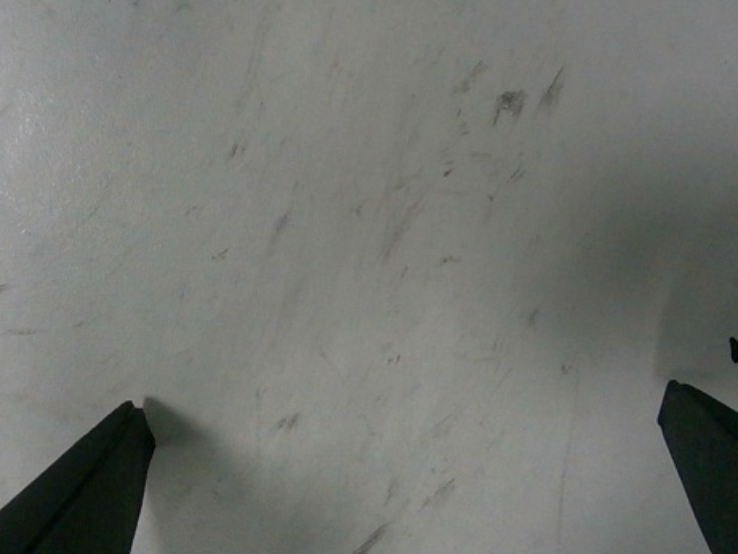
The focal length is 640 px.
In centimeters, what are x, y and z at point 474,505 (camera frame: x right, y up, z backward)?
(1.8, -4.0, -11.3)

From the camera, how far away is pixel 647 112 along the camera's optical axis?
4.29 inches

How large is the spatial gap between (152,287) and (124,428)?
0.02 metres

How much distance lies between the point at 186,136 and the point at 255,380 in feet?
0.13

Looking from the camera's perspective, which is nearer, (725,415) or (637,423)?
(725,415)

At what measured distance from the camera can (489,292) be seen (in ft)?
0.35

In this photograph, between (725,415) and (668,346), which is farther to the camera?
(668,346)

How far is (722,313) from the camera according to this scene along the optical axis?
0.12 meters

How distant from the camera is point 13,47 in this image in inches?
3.47

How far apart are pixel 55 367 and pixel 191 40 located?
0.05 meters

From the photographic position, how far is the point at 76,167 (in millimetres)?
92

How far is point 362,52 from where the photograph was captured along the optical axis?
99 mm

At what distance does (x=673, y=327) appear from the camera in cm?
11.4

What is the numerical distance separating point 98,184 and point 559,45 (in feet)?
0.25

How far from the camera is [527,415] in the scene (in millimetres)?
113

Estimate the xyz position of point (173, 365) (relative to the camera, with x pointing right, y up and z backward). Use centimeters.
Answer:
(-3.1, -1.4, -9.9)

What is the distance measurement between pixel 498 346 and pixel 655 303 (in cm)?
2.9

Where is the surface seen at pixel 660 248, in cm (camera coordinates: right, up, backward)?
(5.0, 0.5, -11.2)

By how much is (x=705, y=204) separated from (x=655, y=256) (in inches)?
0.49

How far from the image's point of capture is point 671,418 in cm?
9.9
